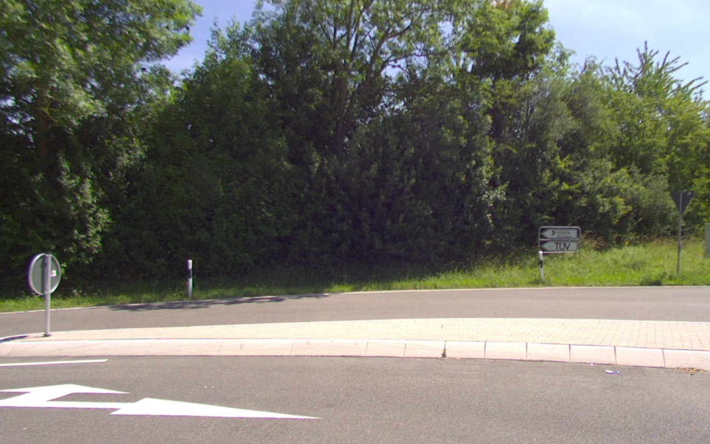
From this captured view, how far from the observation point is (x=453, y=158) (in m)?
18.1

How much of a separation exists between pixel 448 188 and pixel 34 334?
1311cm

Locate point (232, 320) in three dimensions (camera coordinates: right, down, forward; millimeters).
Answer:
(-2414, 1904, 10606)

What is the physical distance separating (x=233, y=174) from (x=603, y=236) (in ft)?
48.1

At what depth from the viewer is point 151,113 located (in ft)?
62.3

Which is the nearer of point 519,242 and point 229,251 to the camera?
point 229,251

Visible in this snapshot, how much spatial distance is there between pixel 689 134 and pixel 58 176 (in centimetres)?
2503

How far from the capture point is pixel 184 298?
14.7 m

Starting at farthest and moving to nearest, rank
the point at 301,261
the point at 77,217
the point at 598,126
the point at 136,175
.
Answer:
the point at 598,126, the point at 301,261, the point at 136,175, the point at 77,217

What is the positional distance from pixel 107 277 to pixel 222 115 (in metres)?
6.15

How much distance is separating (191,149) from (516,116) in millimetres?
12859

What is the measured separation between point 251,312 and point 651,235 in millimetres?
17661

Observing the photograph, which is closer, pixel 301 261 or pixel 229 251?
pixel 229 251

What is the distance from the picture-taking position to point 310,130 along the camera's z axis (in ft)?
63.9

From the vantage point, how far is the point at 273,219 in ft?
57.6

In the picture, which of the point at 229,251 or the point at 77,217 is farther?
the point at 229,251

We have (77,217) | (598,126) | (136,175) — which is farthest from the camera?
(598,126)

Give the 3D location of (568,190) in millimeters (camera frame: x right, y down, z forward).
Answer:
(8330, -1190, 19998)

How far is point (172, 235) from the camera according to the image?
17062 mm

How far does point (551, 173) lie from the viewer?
20049 millimetres

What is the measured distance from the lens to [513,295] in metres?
13.3

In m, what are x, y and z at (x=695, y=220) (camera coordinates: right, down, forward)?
(16.20, -0.05, 23.96)

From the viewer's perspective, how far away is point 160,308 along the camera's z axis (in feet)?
41.6
